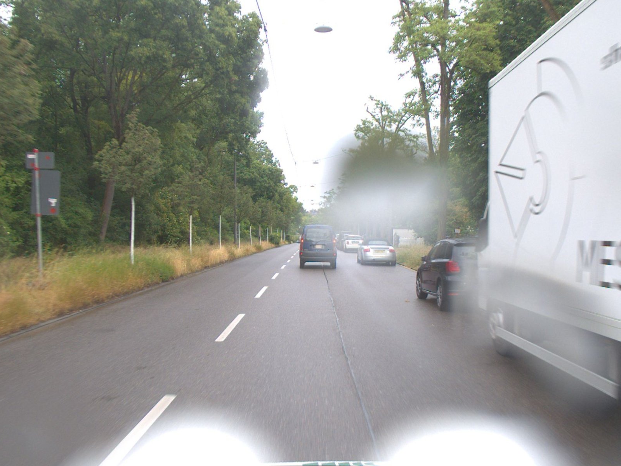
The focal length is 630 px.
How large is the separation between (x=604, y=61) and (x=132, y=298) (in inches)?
536

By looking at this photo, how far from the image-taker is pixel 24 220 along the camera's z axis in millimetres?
28336

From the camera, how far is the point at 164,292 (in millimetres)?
16581

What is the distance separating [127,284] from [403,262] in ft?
60.1

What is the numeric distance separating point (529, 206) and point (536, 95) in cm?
106

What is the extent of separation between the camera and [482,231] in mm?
8698

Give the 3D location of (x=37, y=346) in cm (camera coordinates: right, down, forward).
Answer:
(-385, 152, 890)

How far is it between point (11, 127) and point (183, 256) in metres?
12.4

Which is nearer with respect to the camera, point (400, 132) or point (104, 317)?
point (104, 317)

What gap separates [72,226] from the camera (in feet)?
104

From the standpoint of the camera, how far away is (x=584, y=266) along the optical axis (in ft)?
16.8

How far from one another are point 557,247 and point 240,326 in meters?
5.75

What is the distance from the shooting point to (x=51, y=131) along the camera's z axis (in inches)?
1521

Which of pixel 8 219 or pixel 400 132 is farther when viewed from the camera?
pixel 400 132

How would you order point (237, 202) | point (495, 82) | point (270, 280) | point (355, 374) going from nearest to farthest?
point (355, 374), point (495, 82), point (270, 280), point (237, 202)

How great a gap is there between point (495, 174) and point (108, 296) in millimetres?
9941

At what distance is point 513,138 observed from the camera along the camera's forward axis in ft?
22.8

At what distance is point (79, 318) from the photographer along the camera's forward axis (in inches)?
481

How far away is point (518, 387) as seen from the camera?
6448 millimetres

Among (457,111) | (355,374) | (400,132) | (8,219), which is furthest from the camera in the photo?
(400,132)

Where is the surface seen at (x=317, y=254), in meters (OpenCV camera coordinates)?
(0.29, 0.85, 26.32)

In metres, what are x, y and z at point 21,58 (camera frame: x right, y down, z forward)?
(-4.69, -2.69, 10.23)

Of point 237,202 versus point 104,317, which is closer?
point 104,317
